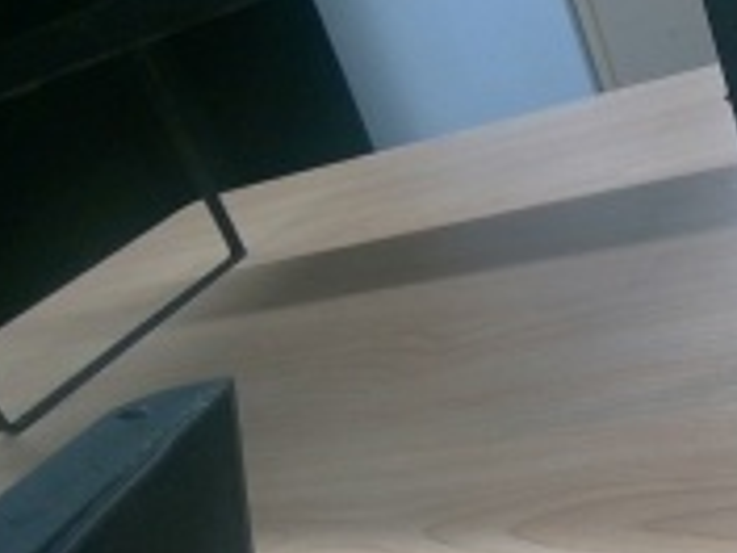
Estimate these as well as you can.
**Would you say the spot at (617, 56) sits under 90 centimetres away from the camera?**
no

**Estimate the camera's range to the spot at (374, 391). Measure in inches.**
The camera is 13.3 inches from the spot at (374, 391).

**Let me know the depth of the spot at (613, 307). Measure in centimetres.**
31.7 centimetres or so.

